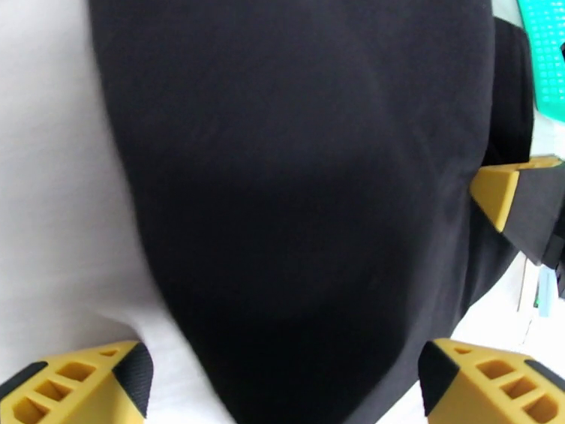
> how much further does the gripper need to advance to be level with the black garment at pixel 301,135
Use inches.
1.5 in in the pointing direction.
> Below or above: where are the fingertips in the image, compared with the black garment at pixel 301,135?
The fingertips appear below the black garment at pixel 301,135 in the image.
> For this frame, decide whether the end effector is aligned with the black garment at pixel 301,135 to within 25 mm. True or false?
False
